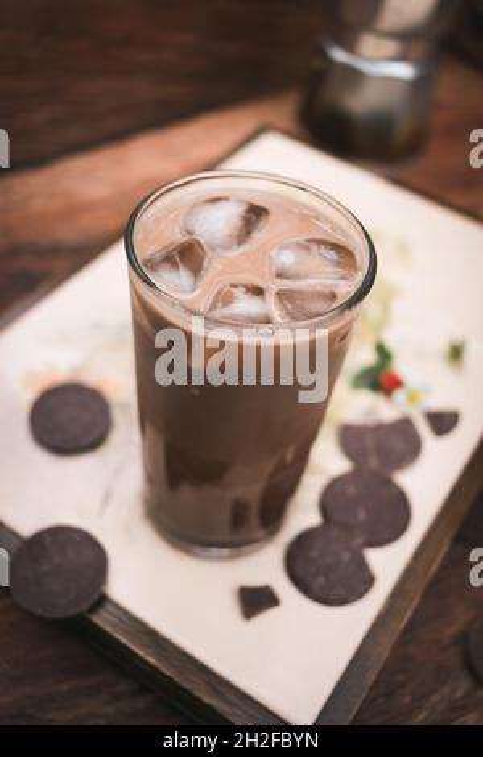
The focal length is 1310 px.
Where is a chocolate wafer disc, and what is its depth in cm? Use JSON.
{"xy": [58, 572], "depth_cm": 48.2}
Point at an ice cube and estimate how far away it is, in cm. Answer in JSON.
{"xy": [224, 223], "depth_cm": 46.2}
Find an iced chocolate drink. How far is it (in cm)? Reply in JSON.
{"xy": [235, 347], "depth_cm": 42.7}
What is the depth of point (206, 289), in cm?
44.6
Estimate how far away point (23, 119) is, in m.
0.691
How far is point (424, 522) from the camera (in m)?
0.521
